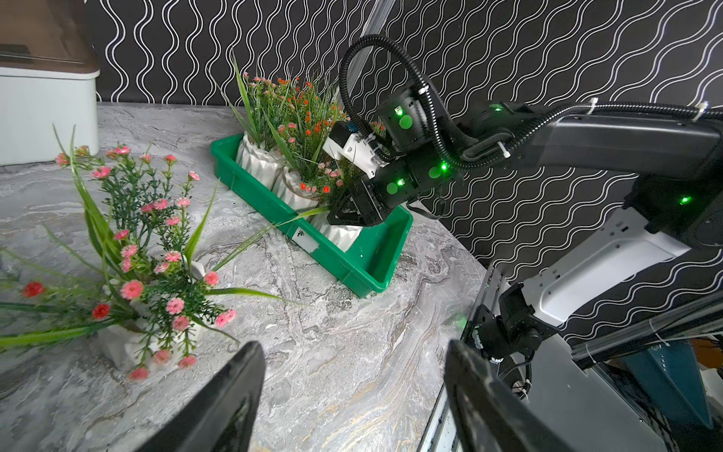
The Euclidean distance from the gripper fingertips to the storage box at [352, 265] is 311 mm.
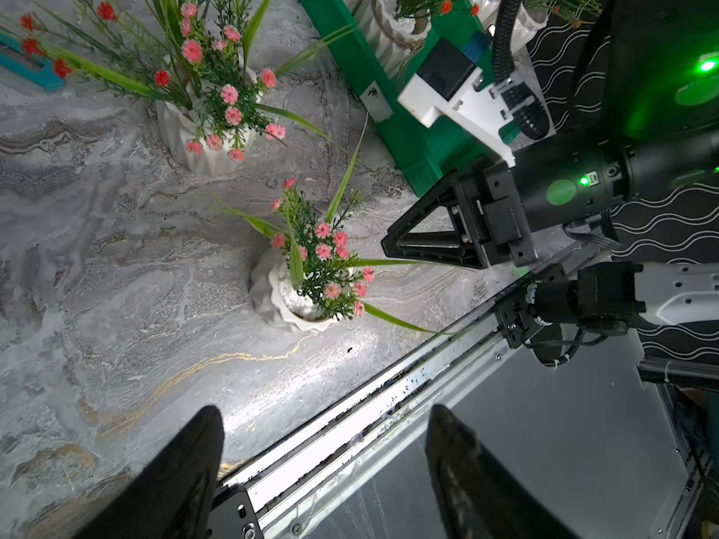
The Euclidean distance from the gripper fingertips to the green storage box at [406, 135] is 369 mm.
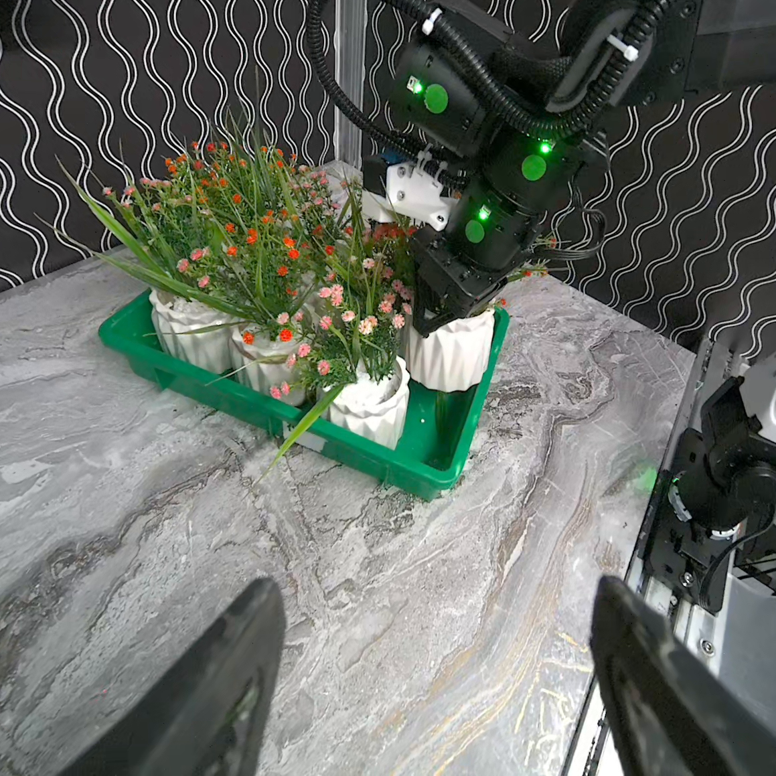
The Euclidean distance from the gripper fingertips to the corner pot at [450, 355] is 325 mm.
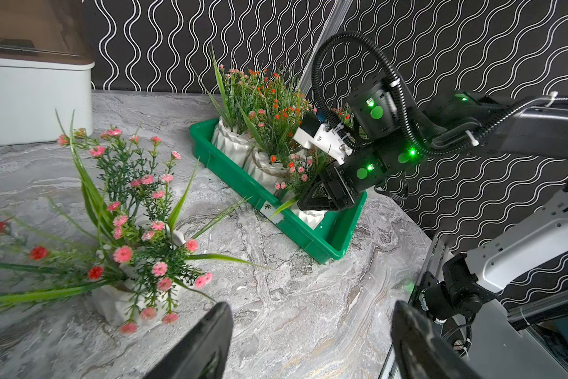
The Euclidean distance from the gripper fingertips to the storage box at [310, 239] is 322 mm.
